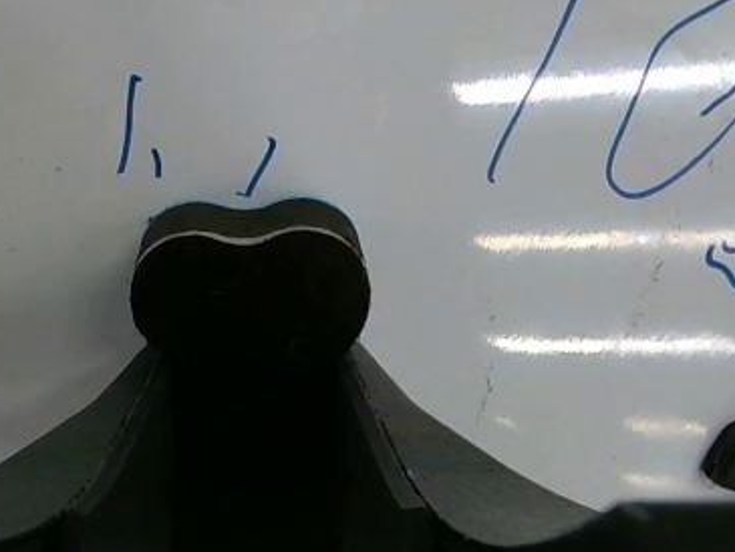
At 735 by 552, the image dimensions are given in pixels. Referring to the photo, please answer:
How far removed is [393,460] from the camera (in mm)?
92

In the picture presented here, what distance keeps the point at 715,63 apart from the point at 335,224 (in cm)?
7.3

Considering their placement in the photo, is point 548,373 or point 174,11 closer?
point 174,11

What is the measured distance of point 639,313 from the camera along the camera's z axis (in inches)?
6.32

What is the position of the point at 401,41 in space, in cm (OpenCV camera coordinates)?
(0.6, -4.0, 13.6)

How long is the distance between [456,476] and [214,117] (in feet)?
0.26

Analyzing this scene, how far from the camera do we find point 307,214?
0.448ft

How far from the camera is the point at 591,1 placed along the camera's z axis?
0.455 ft

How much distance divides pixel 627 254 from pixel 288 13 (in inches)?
3.05

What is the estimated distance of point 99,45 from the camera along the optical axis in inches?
5.09

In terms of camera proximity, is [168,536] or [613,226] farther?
[613,226]

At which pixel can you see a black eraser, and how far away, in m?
[246, 285], 0.130 m

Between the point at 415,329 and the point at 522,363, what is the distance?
0.02 m

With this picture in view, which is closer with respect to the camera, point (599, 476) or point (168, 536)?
point (168, 536)

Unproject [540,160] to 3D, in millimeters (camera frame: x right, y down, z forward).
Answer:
(31, -21, 147)

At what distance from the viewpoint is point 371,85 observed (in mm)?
138

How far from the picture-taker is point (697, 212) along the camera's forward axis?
155mm

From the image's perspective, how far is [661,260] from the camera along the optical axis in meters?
0.16
